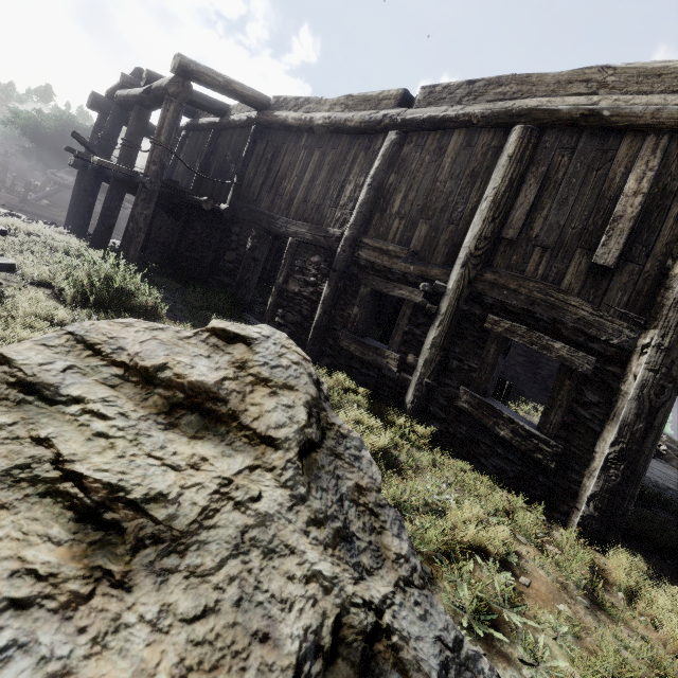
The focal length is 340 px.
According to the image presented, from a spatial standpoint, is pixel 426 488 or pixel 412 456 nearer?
pixel 426 488

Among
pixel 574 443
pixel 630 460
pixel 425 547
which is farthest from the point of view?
pixel 574 443

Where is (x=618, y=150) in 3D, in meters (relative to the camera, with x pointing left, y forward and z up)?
(-3.51, 4.26, 2.36)

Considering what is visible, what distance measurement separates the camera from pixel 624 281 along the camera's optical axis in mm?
4023

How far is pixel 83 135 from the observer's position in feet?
155

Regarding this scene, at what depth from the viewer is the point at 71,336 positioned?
1.29m

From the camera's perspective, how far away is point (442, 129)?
5.84 m

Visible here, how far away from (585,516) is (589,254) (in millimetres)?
3152

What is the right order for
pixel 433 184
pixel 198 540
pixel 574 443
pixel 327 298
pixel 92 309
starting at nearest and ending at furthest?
pixel 198 540 < pixel 574 443 < pixel 92 309 < pixel 433 184 < pixel 327 298

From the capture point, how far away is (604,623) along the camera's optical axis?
9.09 ft

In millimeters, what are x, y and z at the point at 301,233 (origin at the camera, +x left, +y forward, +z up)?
(841, 7582, 2358)

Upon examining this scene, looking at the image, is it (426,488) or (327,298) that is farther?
(327,298)

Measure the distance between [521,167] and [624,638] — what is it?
5322mm

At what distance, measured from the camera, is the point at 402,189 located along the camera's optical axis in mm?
6137

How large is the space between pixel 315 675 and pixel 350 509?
0.45 m

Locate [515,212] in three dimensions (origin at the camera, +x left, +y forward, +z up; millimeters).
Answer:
(-2518, 4840, 1807)

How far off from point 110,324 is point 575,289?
4.94 meters

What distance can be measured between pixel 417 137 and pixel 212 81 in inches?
212

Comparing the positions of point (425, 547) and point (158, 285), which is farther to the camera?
point (158, 285)

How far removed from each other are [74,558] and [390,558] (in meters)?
0.89

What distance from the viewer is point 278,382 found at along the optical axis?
1.40 meters

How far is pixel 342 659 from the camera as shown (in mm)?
883

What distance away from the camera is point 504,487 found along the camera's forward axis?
4504 millimetres
